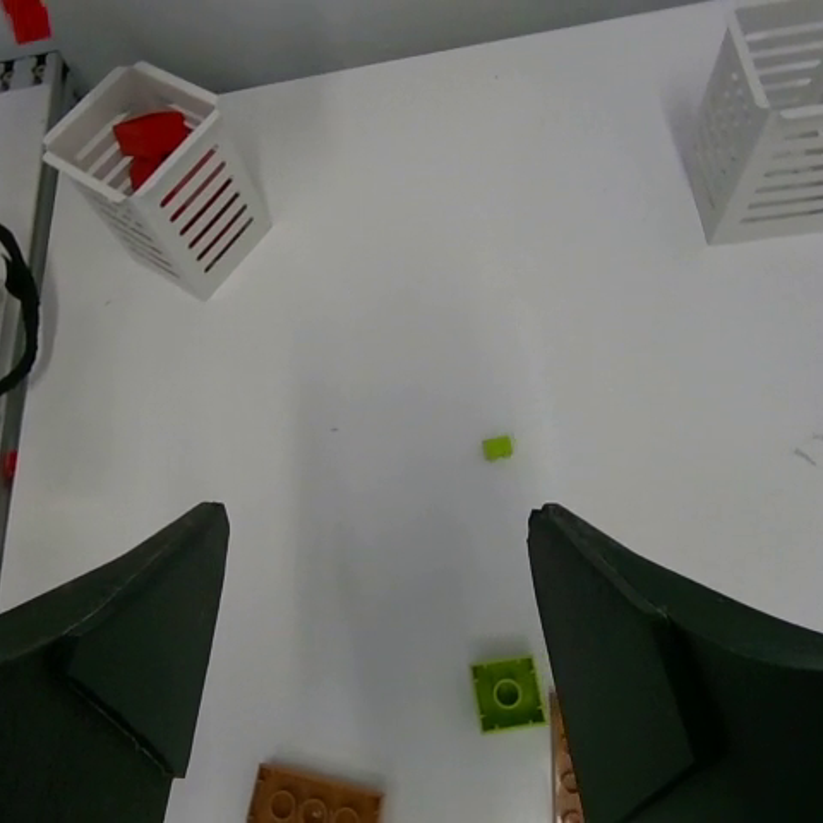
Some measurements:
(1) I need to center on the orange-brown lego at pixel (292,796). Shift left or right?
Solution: left
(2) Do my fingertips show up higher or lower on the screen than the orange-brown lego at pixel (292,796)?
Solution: higher
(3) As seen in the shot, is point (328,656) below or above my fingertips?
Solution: below
